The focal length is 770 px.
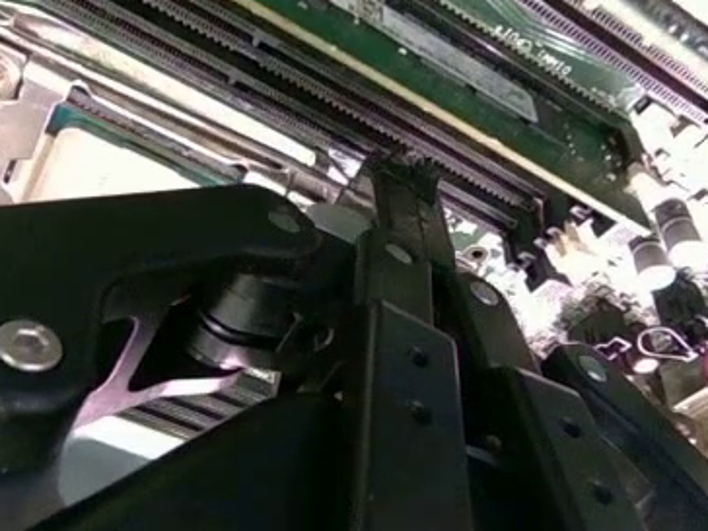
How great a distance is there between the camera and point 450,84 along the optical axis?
0.126 metres

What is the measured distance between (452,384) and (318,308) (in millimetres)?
29

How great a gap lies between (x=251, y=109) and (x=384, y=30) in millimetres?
44

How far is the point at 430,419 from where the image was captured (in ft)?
0.270

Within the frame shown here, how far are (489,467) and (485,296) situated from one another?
4.1 centimetres

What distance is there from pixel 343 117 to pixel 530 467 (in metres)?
0.091

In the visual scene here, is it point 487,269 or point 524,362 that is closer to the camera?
point 524,362

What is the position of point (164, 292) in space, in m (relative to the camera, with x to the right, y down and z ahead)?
(-0.024, 0.003, 0.098)

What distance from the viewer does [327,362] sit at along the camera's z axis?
0.319 feet

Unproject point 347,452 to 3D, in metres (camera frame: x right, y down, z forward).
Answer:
(-0.001, 0.018, 0.075)

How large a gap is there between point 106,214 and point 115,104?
0.067m

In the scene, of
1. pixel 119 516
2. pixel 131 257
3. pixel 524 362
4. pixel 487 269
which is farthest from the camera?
pixel 487 269

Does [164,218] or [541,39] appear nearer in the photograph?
[164,218]

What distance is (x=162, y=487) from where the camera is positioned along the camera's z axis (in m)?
0.069

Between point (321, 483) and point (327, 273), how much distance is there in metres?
0.046

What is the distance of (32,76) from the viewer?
149 millimetres

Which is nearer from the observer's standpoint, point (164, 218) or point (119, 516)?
point (119, 516)

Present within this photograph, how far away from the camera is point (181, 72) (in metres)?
0.151

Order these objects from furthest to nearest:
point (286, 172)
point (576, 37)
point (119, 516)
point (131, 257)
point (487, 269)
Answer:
point (487, 269) → point (286, 172) → point (576, 37) → point (131, 257) → point (119, 516)

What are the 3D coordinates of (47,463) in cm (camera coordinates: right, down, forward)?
(-3.0, 1.9, 7.4)

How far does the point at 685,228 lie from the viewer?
17.4 centimetres

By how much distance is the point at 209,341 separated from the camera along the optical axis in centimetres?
11.2

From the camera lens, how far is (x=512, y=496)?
0.089 metres
